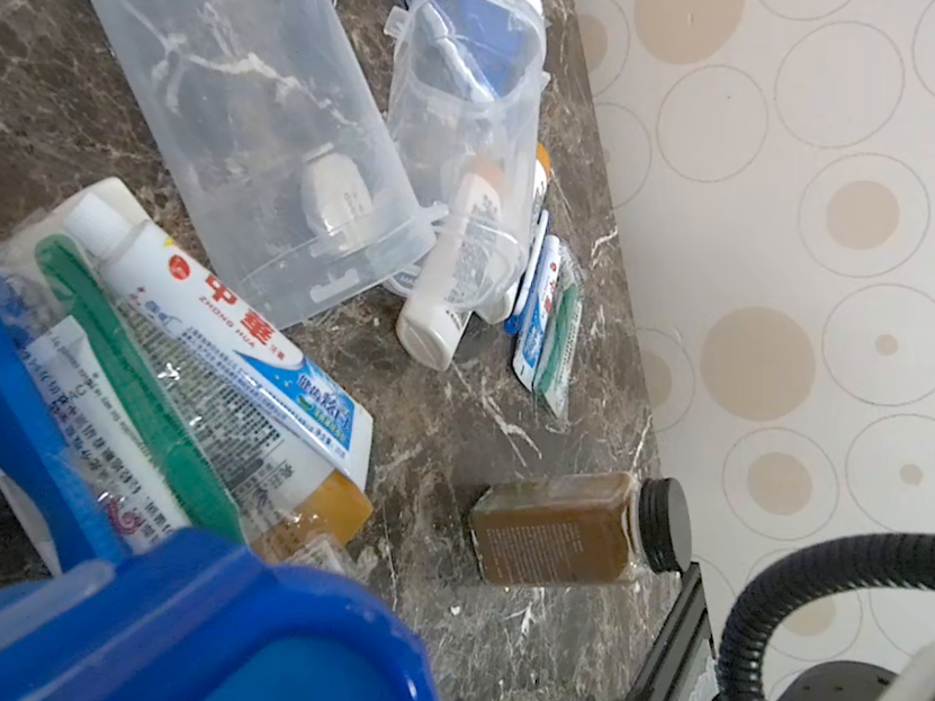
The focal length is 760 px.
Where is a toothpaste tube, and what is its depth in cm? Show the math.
Position in the image: (156, 279)
Edges: (73, 206), (368, 463)
Apparent size = √((368 - 73)² + (463 - 206)²) = 391 px
Real size ≈ 10.4 cm
Distance = focal length × real size / apparent size = 760 × 10.4 / 391 = 20.2 cm
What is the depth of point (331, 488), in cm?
22.1
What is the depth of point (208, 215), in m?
0.253
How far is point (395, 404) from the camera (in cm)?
36.5
